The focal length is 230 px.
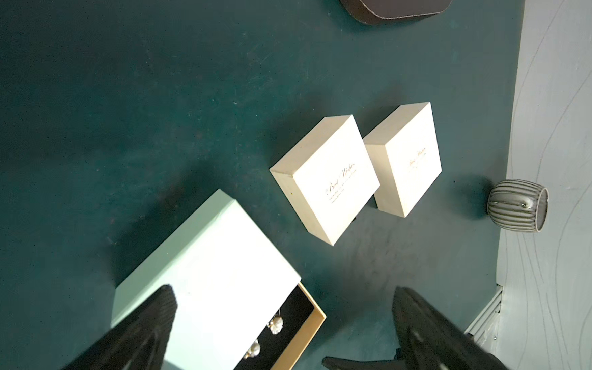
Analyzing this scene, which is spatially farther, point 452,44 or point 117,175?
point 452,44

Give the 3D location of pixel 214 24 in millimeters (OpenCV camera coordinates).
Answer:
(-58, -107, 153)

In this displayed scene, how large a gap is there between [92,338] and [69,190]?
0.091 m

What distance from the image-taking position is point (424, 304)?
0.278ft

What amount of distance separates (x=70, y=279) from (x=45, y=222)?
3.5cm

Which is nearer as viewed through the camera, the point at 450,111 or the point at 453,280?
the point at 450,111

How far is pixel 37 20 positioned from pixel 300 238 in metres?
0.225

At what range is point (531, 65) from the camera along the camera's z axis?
51.9 centimetres

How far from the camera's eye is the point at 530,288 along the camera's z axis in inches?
24.35

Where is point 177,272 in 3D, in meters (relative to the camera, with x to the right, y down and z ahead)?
(-0.069, 0.047, 0.131)

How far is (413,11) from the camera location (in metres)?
0.243

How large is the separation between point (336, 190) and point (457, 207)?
1.163 ft

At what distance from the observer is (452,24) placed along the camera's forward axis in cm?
33.1

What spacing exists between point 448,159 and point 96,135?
1.474ft

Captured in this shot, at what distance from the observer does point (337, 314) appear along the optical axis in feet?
0.927

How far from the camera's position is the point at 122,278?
148 mm

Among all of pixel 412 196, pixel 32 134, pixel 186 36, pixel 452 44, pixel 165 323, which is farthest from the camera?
pixel 452 44

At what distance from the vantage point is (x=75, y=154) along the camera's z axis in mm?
124

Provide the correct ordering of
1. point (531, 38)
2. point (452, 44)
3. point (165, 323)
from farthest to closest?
1. point (531, 38)
2. point (452, 44)
3. point (165, 323)

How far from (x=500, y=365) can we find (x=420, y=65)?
32.5 cm

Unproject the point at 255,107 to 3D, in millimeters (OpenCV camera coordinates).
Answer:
(-34, -59, 181)

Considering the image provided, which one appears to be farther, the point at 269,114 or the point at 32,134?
the point at 269,114

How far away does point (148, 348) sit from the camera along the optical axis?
82 mm
